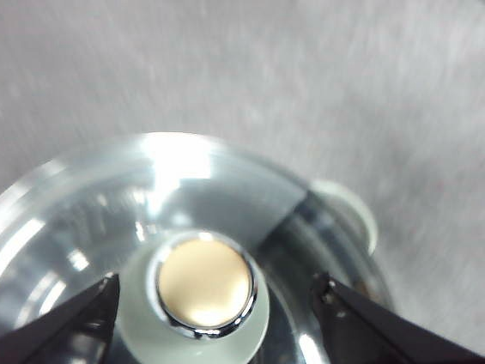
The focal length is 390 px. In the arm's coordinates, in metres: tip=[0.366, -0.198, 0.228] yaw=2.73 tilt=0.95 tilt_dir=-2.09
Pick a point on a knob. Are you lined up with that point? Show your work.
Knob: pixel (203, 288)
Where the gripper would land if it went straight down: (206, 310)
Offset right in the image ≈ -0.002 m
Offset up in the image ≈ 0.009 m
Image right, in the arm's axes = (cos(yaw), sin(yaw)) = (cos(2.73), sin(2.73)) = (-0.916, 0.400)
Image up, in the arm's axes = (-sin(yaw), cos(yaw)) = (-0.400, -0.916)
Move = offset right · image right + offset up · image up = -0.002 · (-0.916, 0.400) + 0.009 · (-0.400, -0.916) = (-0.002, -0.009) m
New position = tip + move = (0.366, -0.198) + (-0.002, -0.009) = (0.364, -0.207) m
Length of the move = √((-0.002)² + (-0.009)²) = 0.009 m
Lined up (within 0.02 m)? 0.009 < 0.02, so yes
